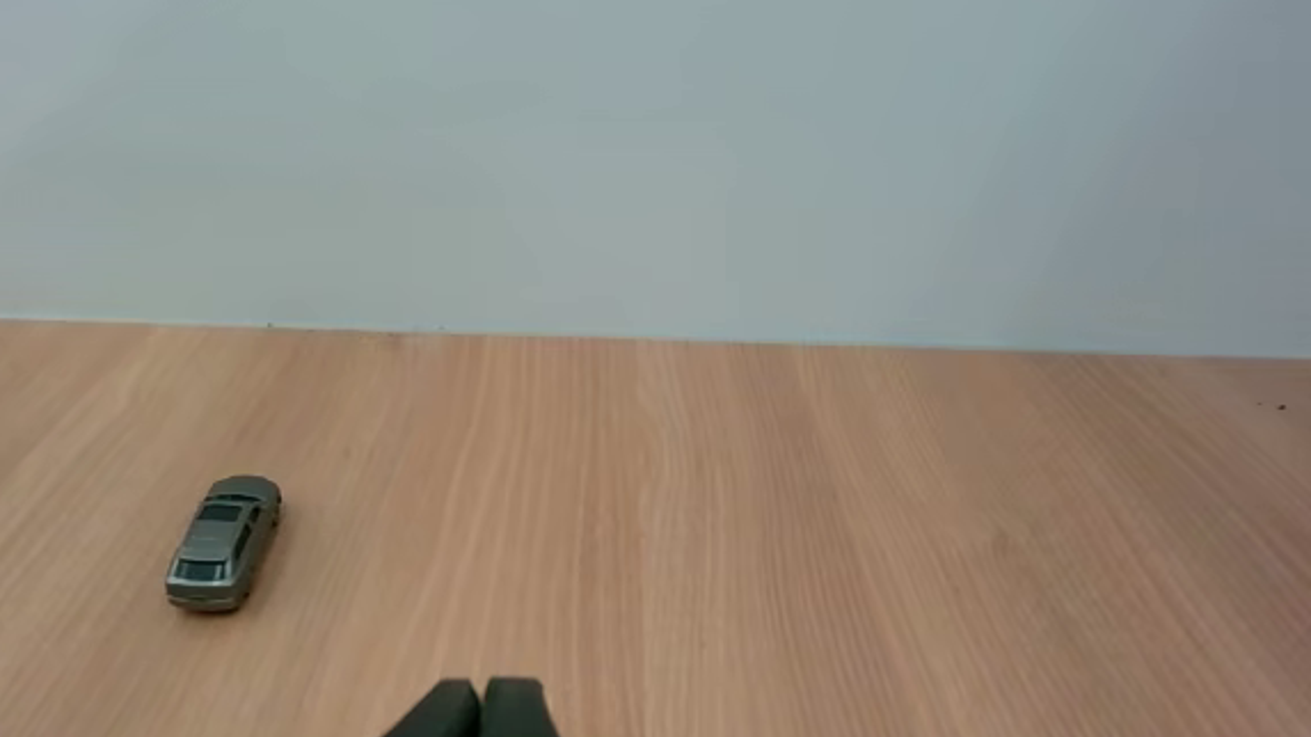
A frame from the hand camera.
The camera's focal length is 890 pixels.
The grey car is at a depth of 12.3 inches.
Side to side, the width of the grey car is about 1.1 inches.
